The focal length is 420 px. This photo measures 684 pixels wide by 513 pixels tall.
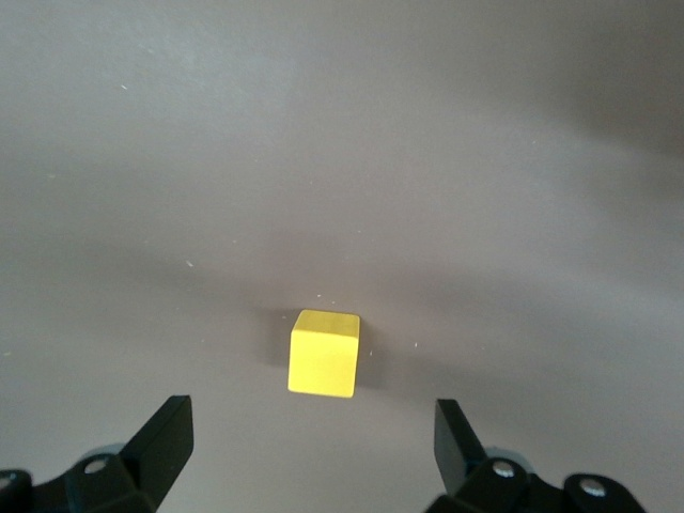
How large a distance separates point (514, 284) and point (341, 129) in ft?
0.603

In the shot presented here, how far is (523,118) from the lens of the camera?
0.305 meters

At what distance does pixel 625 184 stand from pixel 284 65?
0.272m

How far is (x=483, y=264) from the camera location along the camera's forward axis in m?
0.329

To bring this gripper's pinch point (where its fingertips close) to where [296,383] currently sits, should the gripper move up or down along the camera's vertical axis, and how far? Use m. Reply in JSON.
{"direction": "down", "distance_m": 0.033}

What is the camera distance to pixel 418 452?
0.368 m

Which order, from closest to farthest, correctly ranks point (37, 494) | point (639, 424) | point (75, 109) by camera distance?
point (37, 494), point (75, 109), point (639, 424)

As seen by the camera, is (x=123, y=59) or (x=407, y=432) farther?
(x=407, y=432)

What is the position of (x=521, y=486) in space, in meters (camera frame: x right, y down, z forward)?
(0.042, 0.055, 0.098)

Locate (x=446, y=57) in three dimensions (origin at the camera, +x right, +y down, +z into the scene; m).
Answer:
(0.074, -0.146, 0.299)

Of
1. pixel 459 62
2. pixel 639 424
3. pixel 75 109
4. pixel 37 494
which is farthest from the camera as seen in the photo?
pixel 639 424

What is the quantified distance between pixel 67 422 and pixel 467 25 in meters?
0.480

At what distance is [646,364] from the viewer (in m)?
0.340

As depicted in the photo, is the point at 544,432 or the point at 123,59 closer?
the point at 123,59

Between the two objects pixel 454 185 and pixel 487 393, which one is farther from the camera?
pixel 487 393

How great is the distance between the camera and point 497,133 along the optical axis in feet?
1.011

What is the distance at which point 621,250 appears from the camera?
0.321 meters

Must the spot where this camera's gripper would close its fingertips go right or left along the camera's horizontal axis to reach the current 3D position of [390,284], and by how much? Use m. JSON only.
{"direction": "right", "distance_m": 0.048}

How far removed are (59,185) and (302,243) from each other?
0.205m

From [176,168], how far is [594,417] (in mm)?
406

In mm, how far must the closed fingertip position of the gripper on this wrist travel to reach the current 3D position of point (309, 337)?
135

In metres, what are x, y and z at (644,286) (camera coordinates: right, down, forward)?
(0.239, 0.023, 0.326)

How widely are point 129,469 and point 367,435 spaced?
28.5cm

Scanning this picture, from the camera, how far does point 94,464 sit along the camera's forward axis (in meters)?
0.105

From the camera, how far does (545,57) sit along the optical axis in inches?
11.64

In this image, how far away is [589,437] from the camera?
356mm

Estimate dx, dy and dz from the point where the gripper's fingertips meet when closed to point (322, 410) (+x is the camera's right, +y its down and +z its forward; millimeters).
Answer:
(-9, 75, 201)
